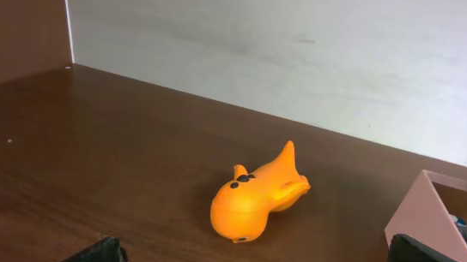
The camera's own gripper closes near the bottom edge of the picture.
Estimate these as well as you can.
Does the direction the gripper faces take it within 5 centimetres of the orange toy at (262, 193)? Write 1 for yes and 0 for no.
0
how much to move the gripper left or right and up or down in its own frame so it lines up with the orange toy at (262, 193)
right by 0.4 centimetres, down by 9.8 centimetres
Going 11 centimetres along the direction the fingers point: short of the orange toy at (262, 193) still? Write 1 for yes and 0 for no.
1
